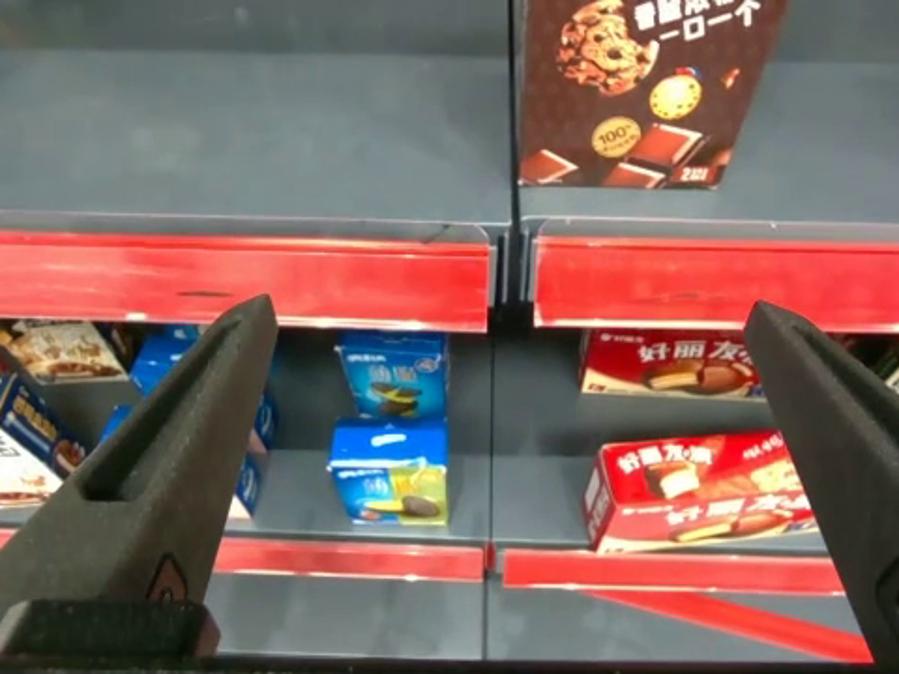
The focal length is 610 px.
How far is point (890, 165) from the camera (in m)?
0.296
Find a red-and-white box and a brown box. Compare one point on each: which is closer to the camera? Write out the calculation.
Red-and-white box: at (708, 487), depth ~ 53.0 cm
Brown box: at (643, 66), depth ~ 23.3 cm
Compare the depths: 23.3 < 53.0
Closer to the camera: brown box
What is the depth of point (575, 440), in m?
0.678
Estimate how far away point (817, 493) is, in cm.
10.1
